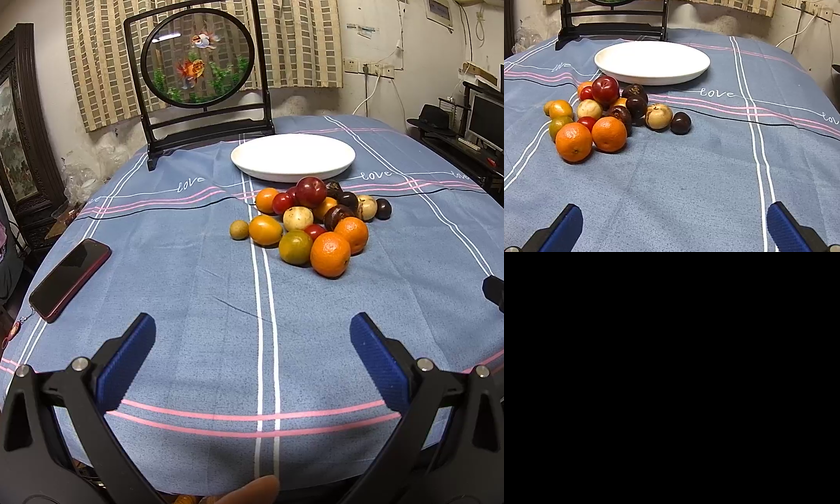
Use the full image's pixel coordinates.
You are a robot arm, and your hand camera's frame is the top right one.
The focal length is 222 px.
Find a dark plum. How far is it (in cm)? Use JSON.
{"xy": [680, 123], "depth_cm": 30.3}
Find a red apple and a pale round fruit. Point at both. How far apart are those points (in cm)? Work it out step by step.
Red apple: pixel (605, 90), depth ≈ 29.1 cm
Pale round fruit: pixel (658, 116), depth ≈ 30.0 cm
Offset in the image plane ≈ 8.1 cm
Depth offset = 30.0 − 29.1 = 0.9 cm
Straight-line distance = √(offset in the image plane² + depth offset²) = √(8.1² + 0.9²) = 8.1 cm
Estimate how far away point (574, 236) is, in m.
0.094
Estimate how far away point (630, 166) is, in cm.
25.3
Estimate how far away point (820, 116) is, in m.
0.369
